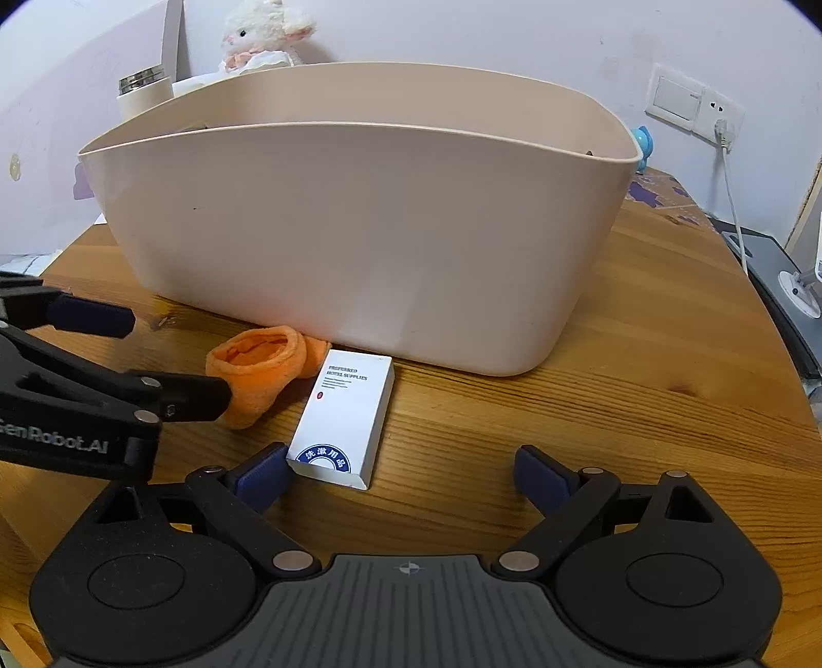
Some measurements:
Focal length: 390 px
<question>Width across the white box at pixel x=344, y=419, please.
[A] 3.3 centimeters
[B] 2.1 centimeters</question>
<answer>[A]</answer>
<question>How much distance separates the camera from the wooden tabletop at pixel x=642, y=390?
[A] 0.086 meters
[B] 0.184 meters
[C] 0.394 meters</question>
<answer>[B]</answer>
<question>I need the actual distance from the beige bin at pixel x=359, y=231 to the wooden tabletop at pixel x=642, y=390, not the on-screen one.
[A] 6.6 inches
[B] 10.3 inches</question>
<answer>[A]</answer>
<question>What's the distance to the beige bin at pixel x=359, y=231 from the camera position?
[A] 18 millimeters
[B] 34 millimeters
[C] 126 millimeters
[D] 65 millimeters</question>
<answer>[C]</answer>
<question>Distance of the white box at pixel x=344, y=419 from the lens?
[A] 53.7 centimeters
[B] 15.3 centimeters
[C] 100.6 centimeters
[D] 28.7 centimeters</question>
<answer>[B]</answer>
